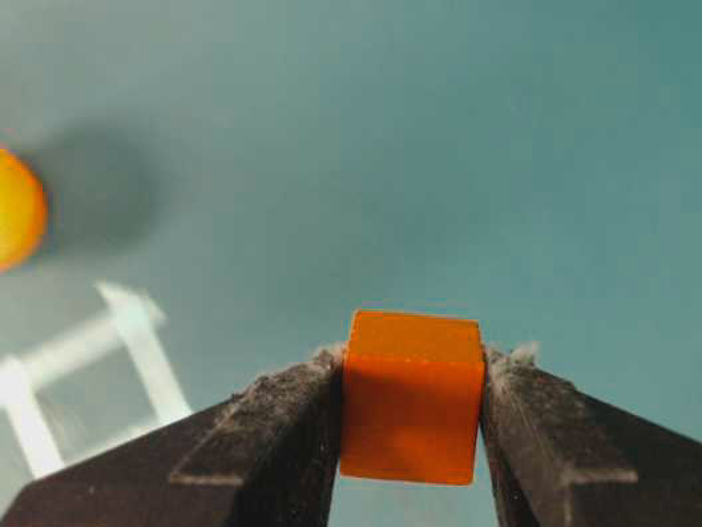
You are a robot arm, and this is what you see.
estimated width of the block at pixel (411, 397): 2 cm
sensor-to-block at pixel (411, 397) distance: 14 cm
